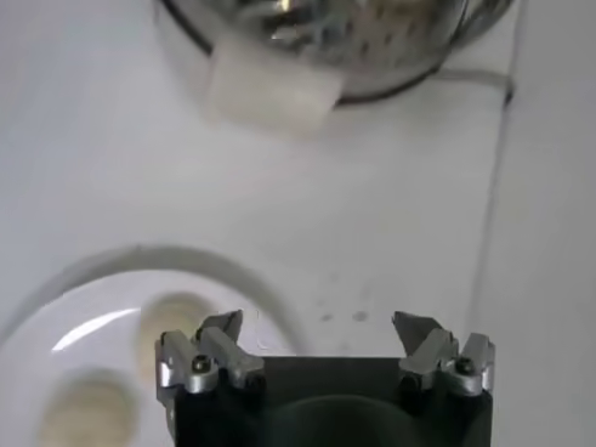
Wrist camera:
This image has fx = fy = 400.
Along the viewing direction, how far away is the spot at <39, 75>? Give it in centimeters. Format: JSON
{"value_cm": 39.8}
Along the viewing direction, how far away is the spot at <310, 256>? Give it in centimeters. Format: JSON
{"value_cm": 45.1}
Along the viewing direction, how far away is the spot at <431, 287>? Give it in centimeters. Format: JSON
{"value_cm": 48.1}
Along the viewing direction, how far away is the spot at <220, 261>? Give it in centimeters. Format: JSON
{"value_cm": 42.8}
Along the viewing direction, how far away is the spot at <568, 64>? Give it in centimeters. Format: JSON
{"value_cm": 54.4}
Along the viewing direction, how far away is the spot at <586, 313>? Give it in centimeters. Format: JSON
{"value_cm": 52.8}
